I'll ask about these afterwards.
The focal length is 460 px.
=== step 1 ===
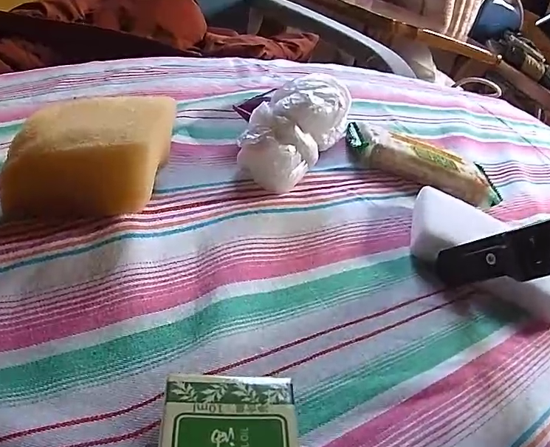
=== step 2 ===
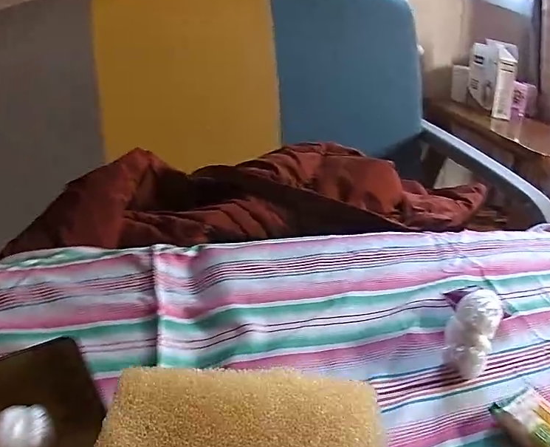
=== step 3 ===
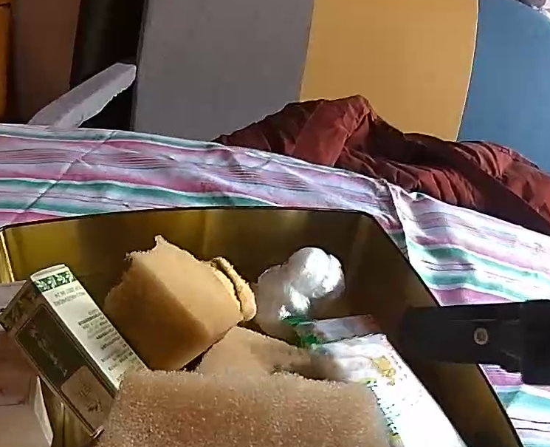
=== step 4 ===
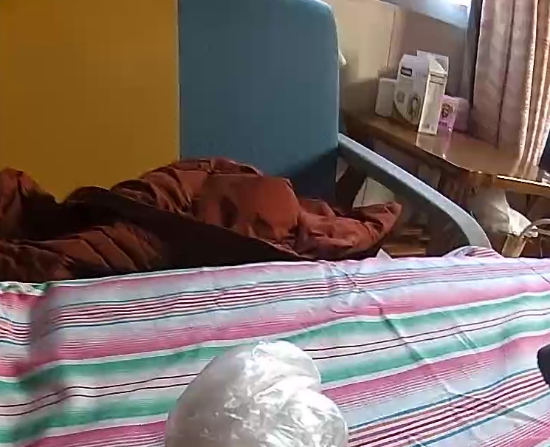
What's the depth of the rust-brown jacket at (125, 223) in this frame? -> 0.510 m or so.
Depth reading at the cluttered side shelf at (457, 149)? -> Depth: 1.149 m.
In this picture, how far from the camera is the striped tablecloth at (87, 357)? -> Roughly 0.301 m from the viewpoint.
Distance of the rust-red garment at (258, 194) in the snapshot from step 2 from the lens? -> Maybe 0.610 m.
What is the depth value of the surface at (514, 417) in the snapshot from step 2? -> Estimated at 0.272 m.
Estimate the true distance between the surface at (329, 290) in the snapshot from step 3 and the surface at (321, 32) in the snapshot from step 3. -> Approximately 0.823 m.
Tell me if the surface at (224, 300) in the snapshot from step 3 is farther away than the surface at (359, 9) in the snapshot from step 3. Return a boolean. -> False
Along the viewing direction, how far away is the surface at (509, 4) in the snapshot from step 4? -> Around 1.247 m.
